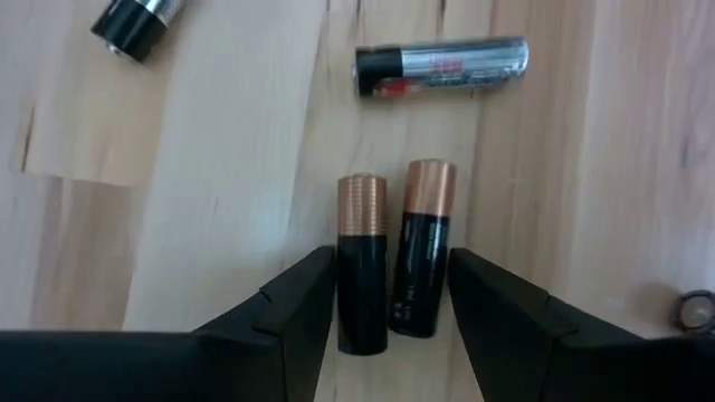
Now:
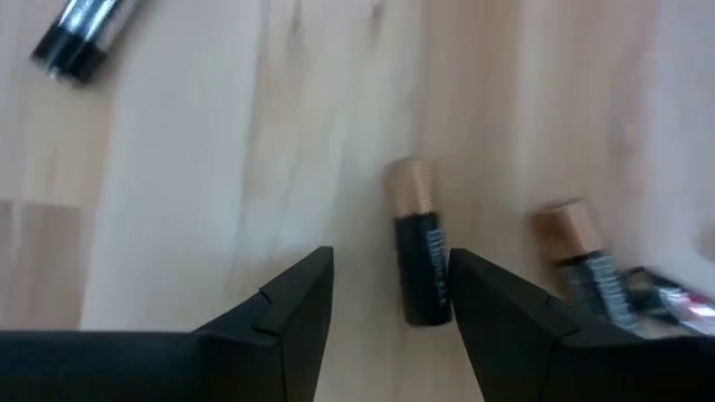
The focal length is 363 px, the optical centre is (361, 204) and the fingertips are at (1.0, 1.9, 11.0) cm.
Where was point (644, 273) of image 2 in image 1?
[704, 298]
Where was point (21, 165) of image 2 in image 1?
[71, 141]
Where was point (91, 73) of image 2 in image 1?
[149, 48]
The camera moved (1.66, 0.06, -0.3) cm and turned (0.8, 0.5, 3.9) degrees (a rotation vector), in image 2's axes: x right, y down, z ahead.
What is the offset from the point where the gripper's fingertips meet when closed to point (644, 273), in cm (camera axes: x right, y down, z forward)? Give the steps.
Match in image 1: (704, 298)
Lens distortion: small
Without the rotation = (704, 298) rotated by (-0.8, -0.5, -3.9) degrees = (705, 279)
Parallax in x = 705 - 644 = 61 px
Pixels from centre = 705 - 361 = 344 px
Depth = (focal length · move right - pixels from centre · move ahead) / parallax = (363 · 1.66 - 344 · (-0.3)) / 61 = (602.58 - (-103.2)) / 61 = 705.78 / 61 = 11.6 cm
Right of the camera ≈ 9.2 cm
Down from the camera ≈ 2.2 cm
From the fingertips = (right, down, depth) - fingertips = (9.2, 2.2, 11.6) - (1.0, 1.9, 11.0) = (8.2, 0.3, 0.6) cm
Between the fingers? no
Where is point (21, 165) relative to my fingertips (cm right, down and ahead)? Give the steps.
Match in image 1: (71, 141)
Lens distortion: small
Without the rotation = (71, 141) rotated by (-0.8, -0.5, -3.9) degrees = (63, 166)
Parallax in x = 63 - 21 = 42 px
Pixels from centre = 63 - 361 = -298 px
Depth = (focal length · move right - pixels from centre · move ahead) / parallax = (363 · 1.66 - (-298) · (-0.3)) / 42 = (602.58 - 89.4) / 42 = 513.18 / 42 = 12.2 cm
Right of the camera ≈ -11.6 cm
Down from the camera ≈ -1.3 cm
From the fingertips = (right, down, depth) - fingertips = (-11.6, -1.3, 12.2) - (1.0, 1.9, 11.0) = (-12.6, -3.2, 1.2) cm
Between the fingers? no
